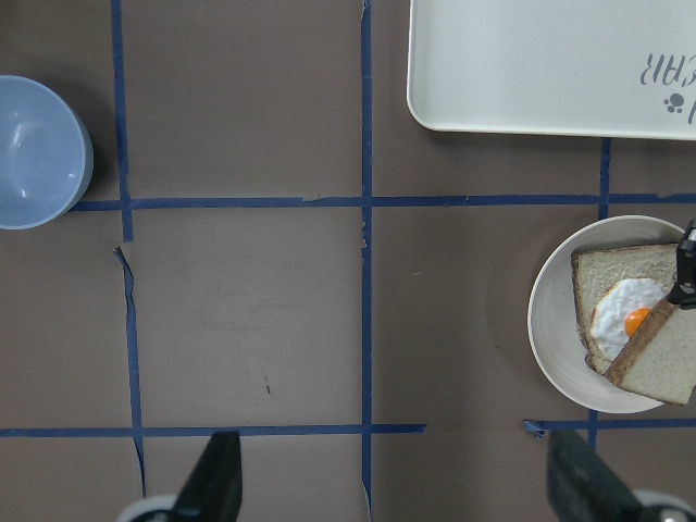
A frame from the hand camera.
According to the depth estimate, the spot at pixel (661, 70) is 49.7 cm from the camera.
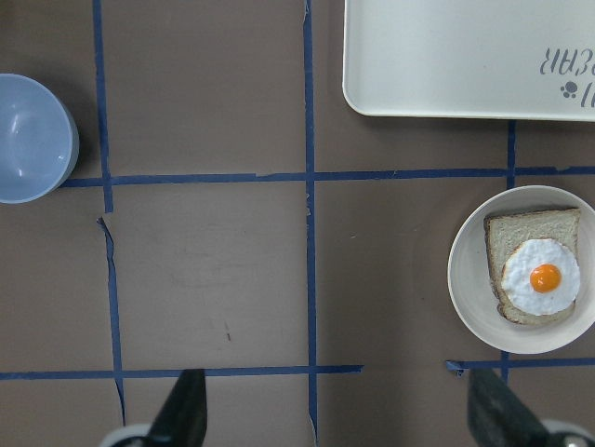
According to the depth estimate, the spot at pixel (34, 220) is 51.5 cm from the camera.
